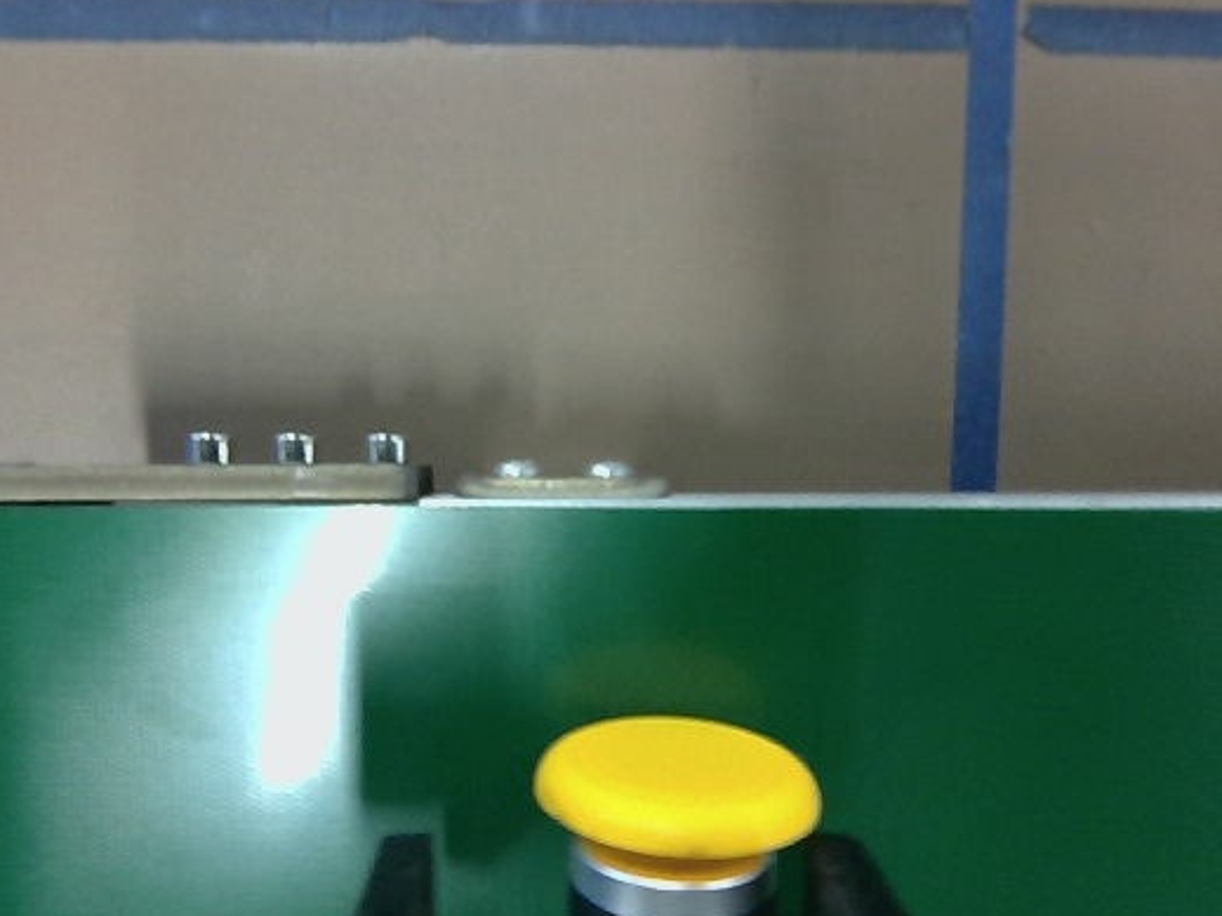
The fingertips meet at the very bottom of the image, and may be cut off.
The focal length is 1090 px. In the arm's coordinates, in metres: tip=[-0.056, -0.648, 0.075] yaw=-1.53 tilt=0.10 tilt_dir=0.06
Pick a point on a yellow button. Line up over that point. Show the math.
Yellow button: pixel (662, 787)
Spot straight below the gripper: (634, 890)
Offset right in the picture ≈ 0.004 m
Offset up in the picture ≈ 0.019 m
Picture right, in the arm's axes = (cos(yaw), sin(yaw)) = (cos(-1.53), sin(-1.53)) = (0.041, -0.999)
Picture up, in the arm's axes = (-sin(yaw), cos(yaw)) = (0.999, 0.041)
Move = offset right × picture right + offset up × picture up = 0.004 × (0.041, -0.999) + 0.019 × (0.999, 0.041) = (0.019, -0.003) m
Target = tip + move = (-0.056, -0.648) + (0.019, -0.003) = (-0.037, -0.651) m
Length of the move = √(0.019² + (-0.003)²) = 0.019 m
Lined up to begin with (within 0.02 m)? 0.019 < 0.02, so yes
